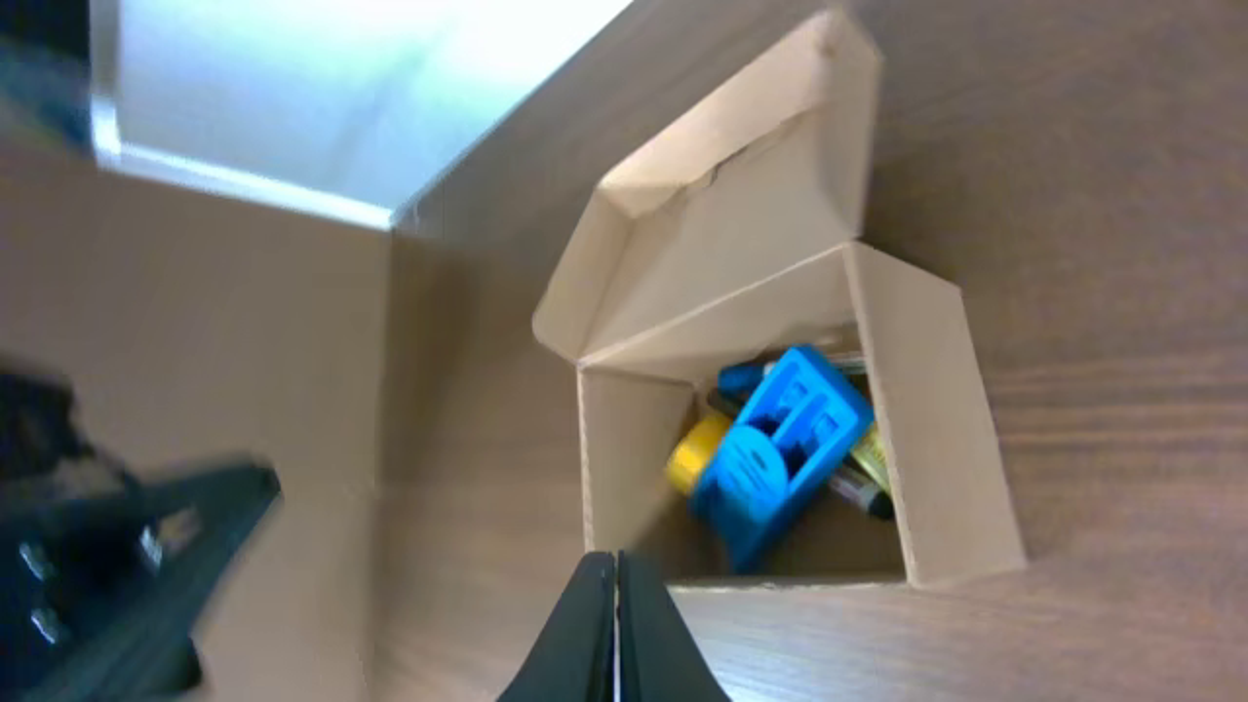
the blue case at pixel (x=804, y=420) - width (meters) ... 0.05
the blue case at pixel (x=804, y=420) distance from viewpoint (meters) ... 0.32
